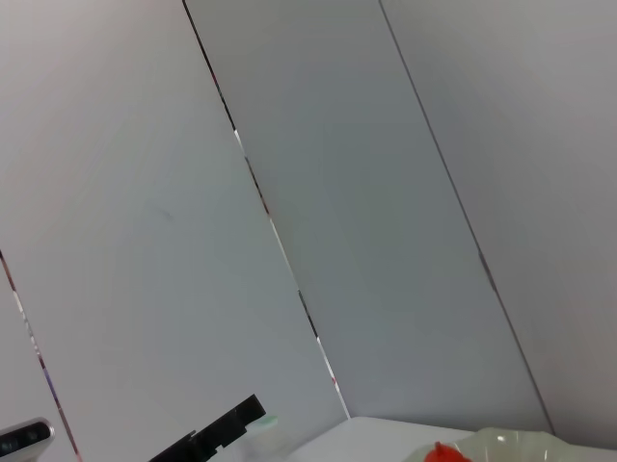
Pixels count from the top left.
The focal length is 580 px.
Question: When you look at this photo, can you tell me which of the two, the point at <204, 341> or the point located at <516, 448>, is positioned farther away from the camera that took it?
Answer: the point at <204, 341>

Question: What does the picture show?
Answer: A tilted view of pale grey wall panels with thin seams, above a white surface with a pale wavy-edged dish-like object holding something red, and a black object at the bottom edge.

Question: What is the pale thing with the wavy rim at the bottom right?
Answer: It looks like a shallow dish or bowl, only partly in view.

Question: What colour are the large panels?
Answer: The large panels are pale grey.

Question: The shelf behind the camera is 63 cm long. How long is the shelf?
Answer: The shelf is 63 cm long.

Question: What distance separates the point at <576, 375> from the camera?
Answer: 62.1 centimetres

